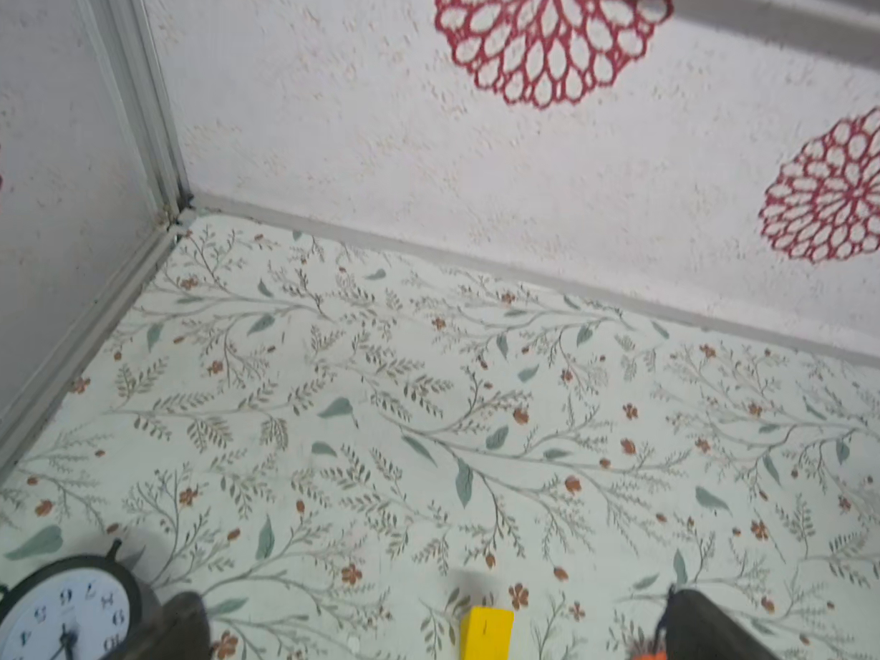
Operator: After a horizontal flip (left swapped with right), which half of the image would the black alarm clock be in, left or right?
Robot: right
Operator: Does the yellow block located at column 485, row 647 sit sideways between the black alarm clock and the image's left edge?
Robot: no
